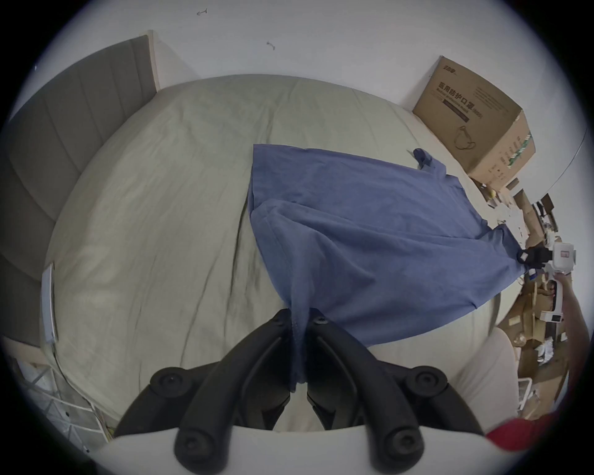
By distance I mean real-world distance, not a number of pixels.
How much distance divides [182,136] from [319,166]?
314mm

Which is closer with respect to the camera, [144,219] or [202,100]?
[144,219]

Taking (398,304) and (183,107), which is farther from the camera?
(183,107)

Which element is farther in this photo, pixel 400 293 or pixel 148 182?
pixel 148 182

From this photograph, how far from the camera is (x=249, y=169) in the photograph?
0.888 ft

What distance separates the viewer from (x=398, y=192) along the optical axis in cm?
28.5

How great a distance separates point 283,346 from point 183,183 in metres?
0.280

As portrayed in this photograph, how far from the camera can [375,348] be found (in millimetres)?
163

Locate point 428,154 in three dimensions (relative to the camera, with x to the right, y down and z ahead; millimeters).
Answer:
(397, -255, 399)

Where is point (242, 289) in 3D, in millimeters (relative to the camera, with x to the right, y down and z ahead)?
(-62, 58, 190)

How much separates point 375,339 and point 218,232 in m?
0.231

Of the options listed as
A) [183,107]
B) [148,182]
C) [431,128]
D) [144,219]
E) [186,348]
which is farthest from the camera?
[431,128]

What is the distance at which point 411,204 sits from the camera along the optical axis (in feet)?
0.901

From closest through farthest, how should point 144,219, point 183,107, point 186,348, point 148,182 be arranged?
1. point 186,348
2. point 144,219
3. point 148,182
4. point 183,107

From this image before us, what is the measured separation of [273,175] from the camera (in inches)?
10.19

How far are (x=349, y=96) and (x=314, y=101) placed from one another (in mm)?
280

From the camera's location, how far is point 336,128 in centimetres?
38.7

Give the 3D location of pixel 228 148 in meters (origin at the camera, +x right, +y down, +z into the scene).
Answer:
(-0.130, -0.170, 0.289)

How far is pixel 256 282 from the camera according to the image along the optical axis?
196 mm

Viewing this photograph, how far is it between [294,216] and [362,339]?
162mm

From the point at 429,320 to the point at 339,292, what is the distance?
141 mm

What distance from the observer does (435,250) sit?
0.733 ft

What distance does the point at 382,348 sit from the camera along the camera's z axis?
0.535ft
